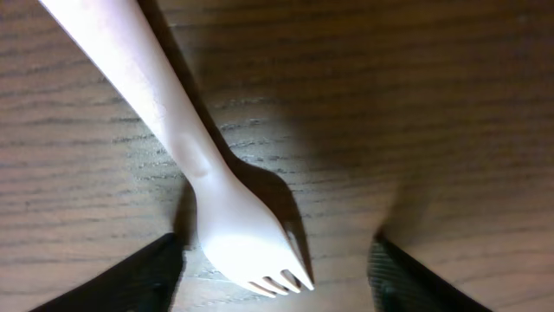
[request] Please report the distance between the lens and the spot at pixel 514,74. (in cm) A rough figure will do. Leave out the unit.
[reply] 7
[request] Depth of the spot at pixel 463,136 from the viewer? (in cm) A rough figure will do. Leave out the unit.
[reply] 8
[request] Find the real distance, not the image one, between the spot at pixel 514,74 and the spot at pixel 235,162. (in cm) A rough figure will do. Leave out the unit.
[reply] 7
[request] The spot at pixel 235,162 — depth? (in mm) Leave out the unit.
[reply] 82
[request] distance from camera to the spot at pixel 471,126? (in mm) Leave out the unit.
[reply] 74
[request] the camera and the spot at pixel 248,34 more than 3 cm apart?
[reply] yes
